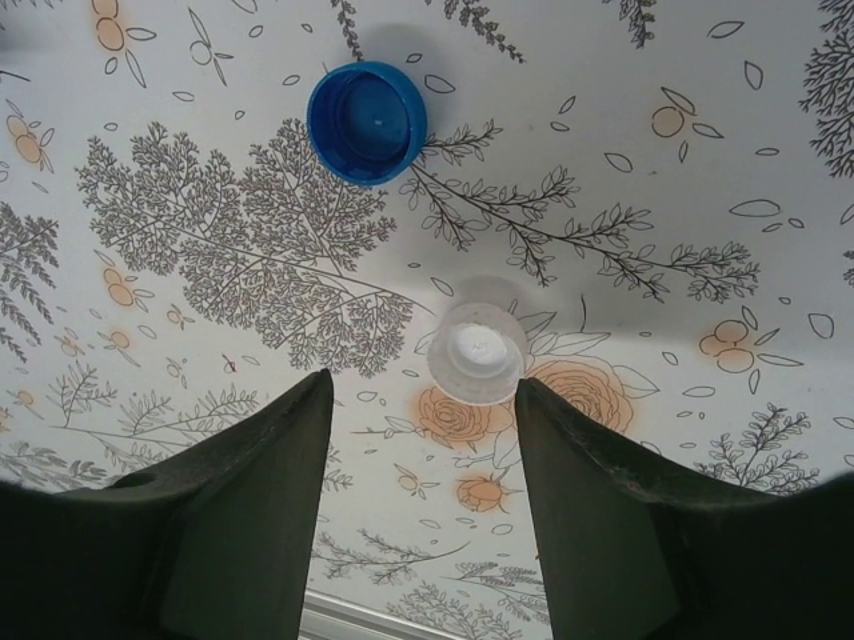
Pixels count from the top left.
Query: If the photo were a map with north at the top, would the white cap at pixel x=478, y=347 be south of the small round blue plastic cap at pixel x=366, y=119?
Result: Yes.
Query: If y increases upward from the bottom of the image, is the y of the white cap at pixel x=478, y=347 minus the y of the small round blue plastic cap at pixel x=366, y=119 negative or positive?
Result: Negative.
